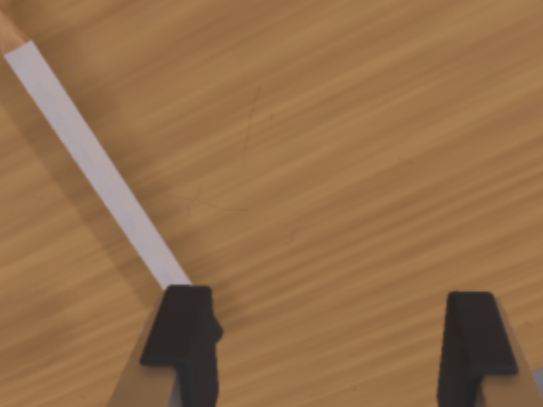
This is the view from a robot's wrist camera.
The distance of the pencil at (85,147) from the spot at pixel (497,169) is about 112 mm.
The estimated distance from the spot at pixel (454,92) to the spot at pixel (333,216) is 50 mm.
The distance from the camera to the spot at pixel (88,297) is 216 mm.
